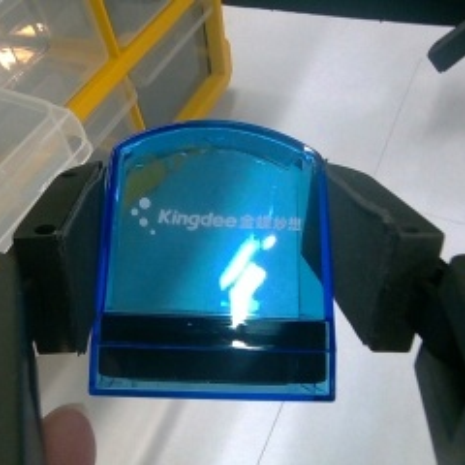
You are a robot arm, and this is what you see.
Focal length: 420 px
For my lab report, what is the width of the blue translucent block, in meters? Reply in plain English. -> Approximately 0.051 m.
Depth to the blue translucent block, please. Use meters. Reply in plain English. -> I'd say 0.092 m.
